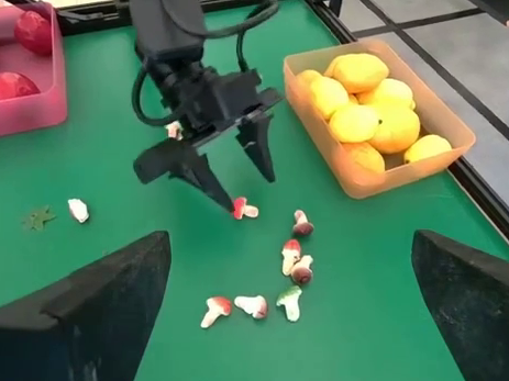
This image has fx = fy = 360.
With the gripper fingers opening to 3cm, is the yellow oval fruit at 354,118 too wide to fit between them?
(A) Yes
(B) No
(A)
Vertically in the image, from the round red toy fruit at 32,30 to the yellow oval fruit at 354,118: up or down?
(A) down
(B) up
(A)
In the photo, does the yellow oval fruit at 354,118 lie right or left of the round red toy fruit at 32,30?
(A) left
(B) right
(B)
